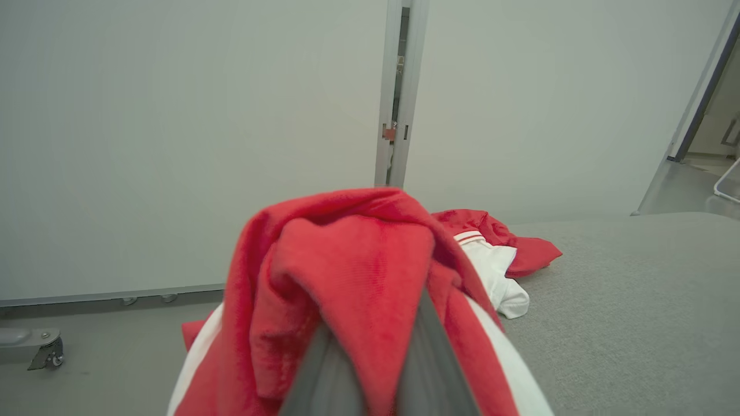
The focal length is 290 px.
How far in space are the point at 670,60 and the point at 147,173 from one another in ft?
4.74

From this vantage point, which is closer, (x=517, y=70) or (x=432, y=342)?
(x=432, y=342)

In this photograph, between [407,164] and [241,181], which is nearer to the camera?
[241,181]

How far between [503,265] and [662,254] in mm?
366

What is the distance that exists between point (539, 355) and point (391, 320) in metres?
0.30

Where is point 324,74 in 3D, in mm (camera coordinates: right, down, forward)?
(-96, -283, 599)

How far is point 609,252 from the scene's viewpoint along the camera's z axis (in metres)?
0.48

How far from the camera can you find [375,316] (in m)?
0.07

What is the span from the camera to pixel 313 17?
0.55 m

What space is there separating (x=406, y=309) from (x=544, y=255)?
0.40 m

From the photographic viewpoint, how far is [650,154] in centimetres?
92.9

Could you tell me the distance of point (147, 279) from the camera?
26.99 inches

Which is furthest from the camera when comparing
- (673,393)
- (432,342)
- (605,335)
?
(605,335)

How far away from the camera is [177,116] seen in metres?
0.56

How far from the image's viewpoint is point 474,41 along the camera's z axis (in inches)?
25.19

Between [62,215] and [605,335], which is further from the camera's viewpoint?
[62,215]

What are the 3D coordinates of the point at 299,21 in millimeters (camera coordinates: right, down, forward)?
(-136, -364, 546)

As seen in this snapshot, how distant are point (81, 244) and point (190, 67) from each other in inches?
18.73

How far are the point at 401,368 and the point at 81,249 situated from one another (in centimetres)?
86.7

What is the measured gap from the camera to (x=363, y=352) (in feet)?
0.20

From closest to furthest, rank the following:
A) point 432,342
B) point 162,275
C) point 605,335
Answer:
point 432,342, point 605,335, point 162,275

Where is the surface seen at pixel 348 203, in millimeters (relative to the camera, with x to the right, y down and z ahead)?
(-7, -1, 98)

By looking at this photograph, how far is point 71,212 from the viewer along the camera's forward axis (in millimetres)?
581
